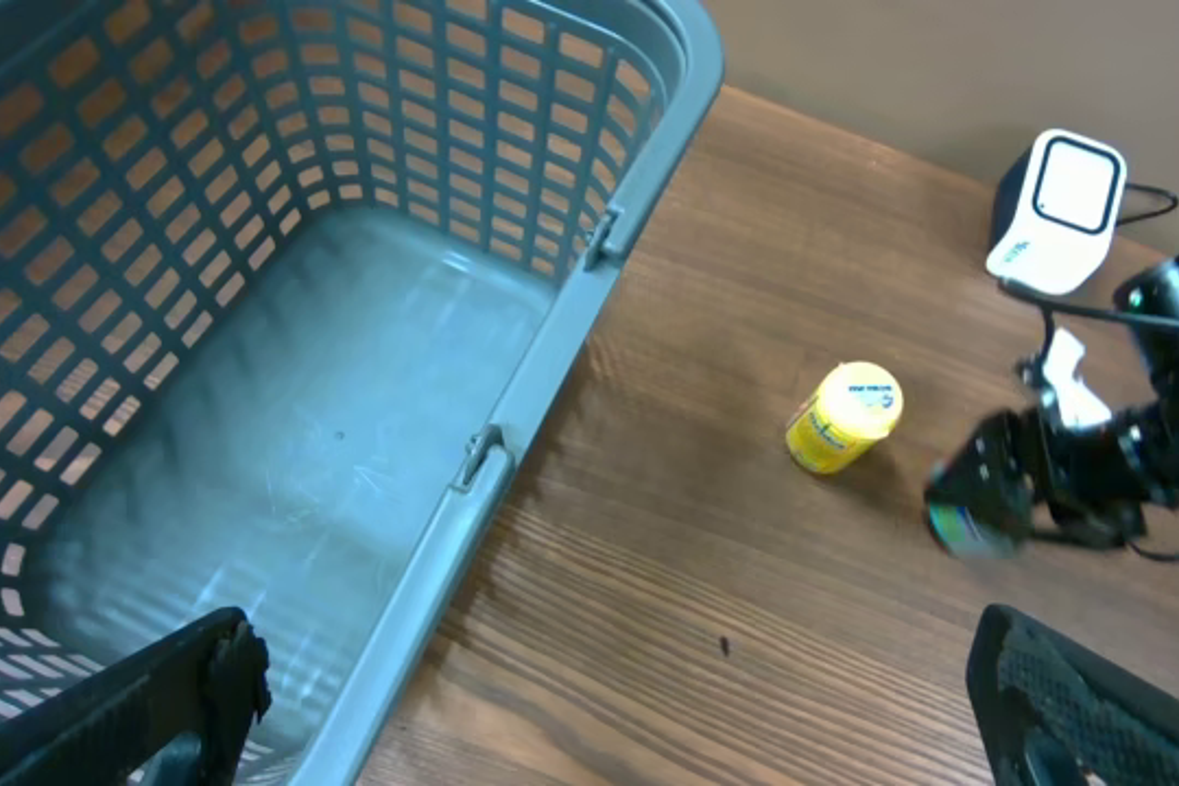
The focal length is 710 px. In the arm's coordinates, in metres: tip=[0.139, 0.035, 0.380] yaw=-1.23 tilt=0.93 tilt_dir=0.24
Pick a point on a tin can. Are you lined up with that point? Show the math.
Tin can: pixel (846, 415)
Going straight down, the gripper lands at: (522, 727)
Error right in the image: about 0.203 m
Error up in the image: about 0.193 m
Image right, in the arm's axes = (cos(yaw), sin(yaw)) = (cos(-1.23), sin(-1.23)) = (0.334, -0.942)
Image up, in the arm's axes = (-sin(yaw), cos(yaw)) = (0.942, 0.334)
Move = error right * image right + error up * image up = 0.203 * (0.334, -0.942) + 0.193 * (0.942, 0.334) = (0.250, -0.127) m
New position = tip + move = (0.139, 0.035) + (0.250, -0.127) = (0.389, -0.092) m
Distance to move = sqrt(0.250^2 + (-0.127)^2) = 0.280 m
Lined up (within 0.02 m)? 0.280 >= 0.02, so no
